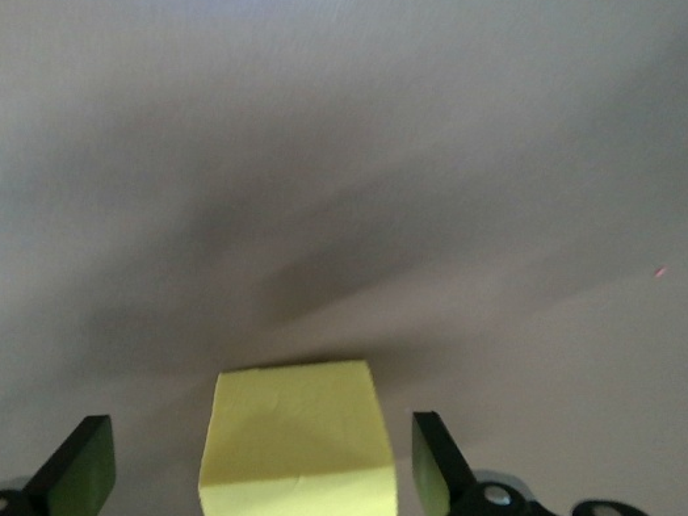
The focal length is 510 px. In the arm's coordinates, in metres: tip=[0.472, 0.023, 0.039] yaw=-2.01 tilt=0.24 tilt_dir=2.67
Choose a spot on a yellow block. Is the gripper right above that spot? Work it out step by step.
Yellow block: at (298, 474)
Where the gripper would land: (270, 344)
Offset right in the picture ≈ 0.011 m
Offset up in the picture ≈ -0.011 m
Picture right, in the arm's axes = (cos(yaw), sin(yaw)) = (cos(-2.01), sin(-2.01)) = (-0.425, -0.905)
Picture up, in the arm's axes = (-sin(yaw), cos(yaw)) = (0.905, -0.425)
Move = offset right × picture right + offset up × picture up = 0.011 × (-0.425, -0.905) + (-0.011) × (0.905, -0.425) = (-0.015, -0.005) m
Target = tip + move = (0.472, 0.023) + (-0.015, -0.005) = (0.457, 0.018) m
Distance to move = √((-0.015)² + (-0.005)²) = 0.016 m
Lined up (within 0.02 m)? 0.016 < 0.02, so yes
